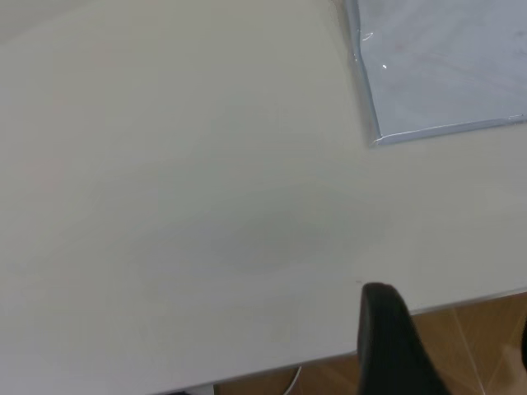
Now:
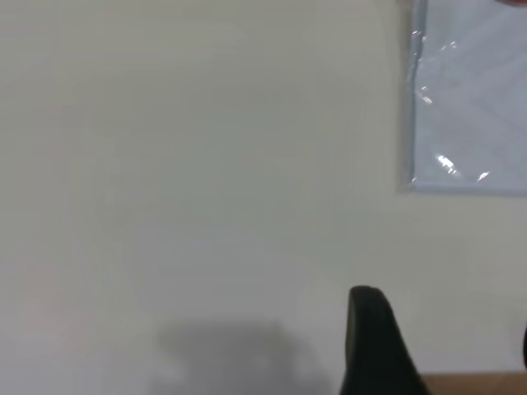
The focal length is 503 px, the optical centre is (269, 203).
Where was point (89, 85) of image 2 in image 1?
[65, 114]
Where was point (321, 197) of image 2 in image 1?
[295, 165]
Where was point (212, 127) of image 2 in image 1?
[182, 126]
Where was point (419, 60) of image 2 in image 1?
[360, 34]
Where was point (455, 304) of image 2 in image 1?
[449, 234]
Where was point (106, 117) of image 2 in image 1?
[83, 137]
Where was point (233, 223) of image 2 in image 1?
[215, 204]
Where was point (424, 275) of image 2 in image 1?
[411, 214]
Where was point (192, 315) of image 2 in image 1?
[189, 296]
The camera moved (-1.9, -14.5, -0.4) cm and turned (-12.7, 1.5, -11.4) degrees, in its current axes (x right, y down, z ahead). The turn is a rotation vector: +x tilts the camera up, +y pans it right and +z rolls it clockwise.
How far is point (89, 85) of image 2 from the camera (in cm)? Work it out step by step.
Same point in image 1: (65, 114)
Lens distortion: small
With the camera's turn undone = (65, 114) rotated by (12.7, -1.5, 11.4) degrees = (68, -54)
Disparity in y = -54 - 85 = -139 px
Pixels from centre = -54 - 203 = -257 px
Depth = (focal length * move down - pixels from centre * move ahead) / disparity = (503 * (-14.5) - (-257) * (-0.4)) / (-139) = (-7293.5 - 102.8) / (-139) = -7396.3 / (-139) = 53.2 cm
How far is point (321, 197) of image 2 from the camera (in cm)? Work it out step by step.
Same point in image 1: (295, 165)
Lens distortion: small
With the camera's turn undone = (295, 165) rotated by (12.7, -1.5, 11.4) degrees = (301, 55)
Disparity in y = 55 - 197 = -142 px
Pixels from centre = 55 - 203 = -148 px
Depth = (focal length * move down - pixels from centre * move ahead) / disparity = (503 * (-14.5) - (-148) * (-0.4)) / (-142) = (-7293.5 - 59.2) / (-142) = -7352.7 / (-142) = 51.8 cm
